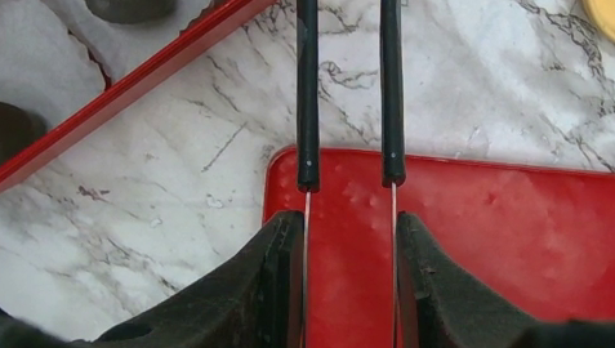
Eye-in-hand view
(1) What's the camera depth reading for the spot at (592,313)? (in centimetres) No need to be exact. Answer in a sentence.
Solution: The spot at (592,313) is at a depth of 30 cm.
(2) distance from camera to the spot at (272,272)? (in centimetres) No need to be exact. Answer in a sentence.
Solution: Looking through the camera, the spot at (272,272) is about 10 cm away.
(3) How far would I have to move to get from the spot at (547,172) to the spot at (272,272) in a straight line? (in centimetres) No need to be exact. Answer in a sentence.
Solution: The vector from the spot at (547,172) to the spot at (272,272) has a length of 22 cm.
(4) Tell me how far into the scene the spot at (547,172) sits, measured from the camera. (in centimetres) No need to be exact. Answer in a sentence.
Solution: The spot at (547,172) sits 28 cm from the camera.
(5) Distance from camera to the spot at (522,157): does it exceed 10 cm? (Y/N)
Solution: Y.
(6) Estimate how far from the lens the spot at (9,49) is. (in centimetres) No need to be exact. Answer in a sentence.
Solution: Relative to the camera, the spot at (9,49) sits at a depth of 26 cm.
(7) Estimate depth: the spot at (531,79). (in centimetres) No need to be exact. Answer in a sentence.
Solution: The distance from the camera to the spot at (531,79) is 27 cm.
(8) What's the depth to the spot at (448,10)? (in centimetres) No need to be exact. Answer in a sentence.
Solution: The camera is separated from the spot at (448,10) by 26 cm.
